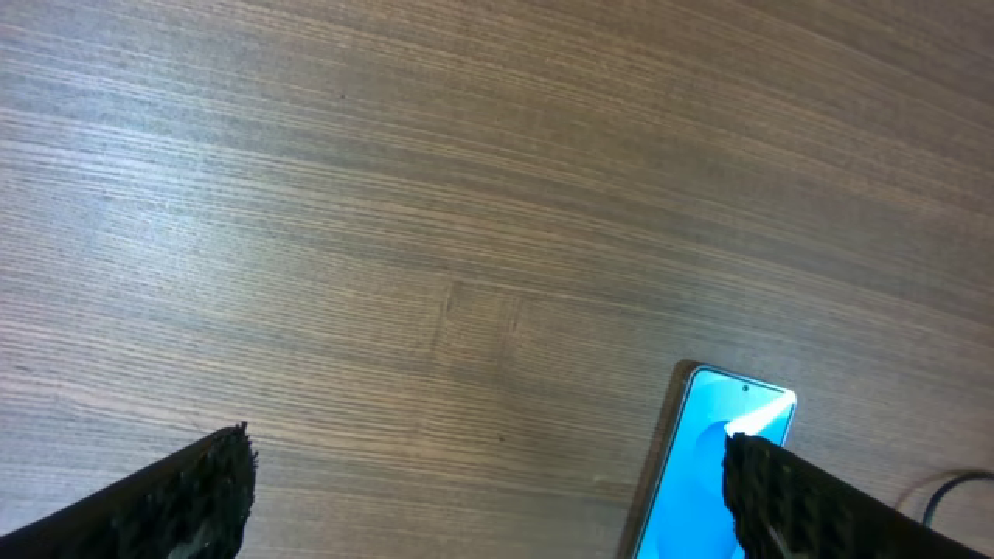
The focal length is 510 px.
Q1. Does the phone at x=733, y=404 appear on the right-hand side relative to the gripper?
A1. Yes.

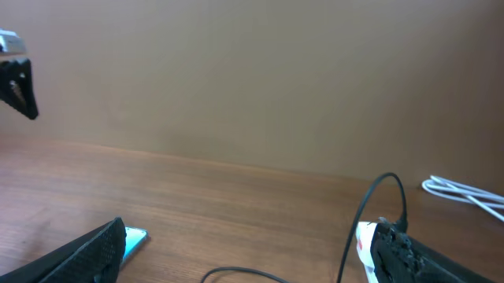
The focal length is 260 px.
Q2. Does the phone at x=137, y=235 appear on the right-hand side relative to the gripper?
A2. No.

